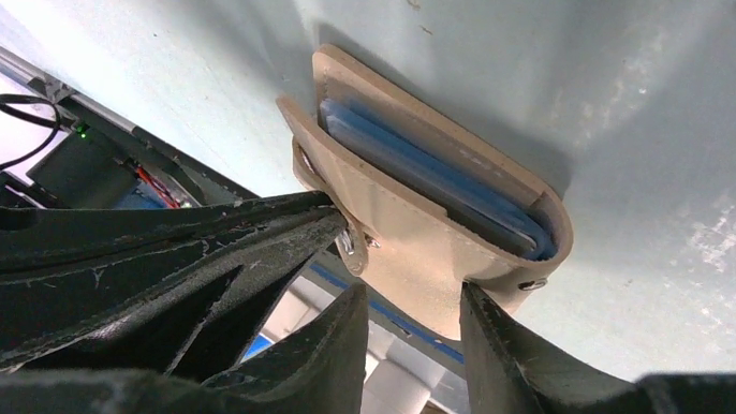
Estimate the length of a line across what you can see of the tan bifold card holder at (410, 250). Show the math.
Physical size ≈ 7.9 cm
Opposite edges: (278, 100), (532, 290)
Size in the image = √((532 − 278)² + (290 − 100)²) = 317 px
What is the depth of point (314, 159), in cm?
13.0
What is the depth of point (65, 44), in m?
0.240
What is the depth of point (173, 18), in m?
0.136
